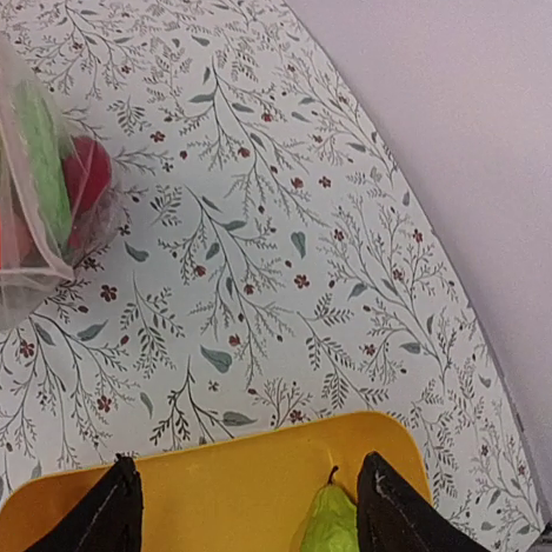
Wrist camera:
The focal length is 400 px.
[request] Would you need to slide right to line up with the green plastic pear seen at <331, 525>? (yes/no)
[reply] Yes
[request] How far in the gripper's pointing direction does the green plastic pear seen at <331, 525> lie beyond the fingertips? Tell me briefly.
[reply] 106 mm ahead.
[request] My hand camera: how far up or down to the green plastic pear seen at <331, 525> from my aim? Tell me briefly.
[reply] About 233 mm down.
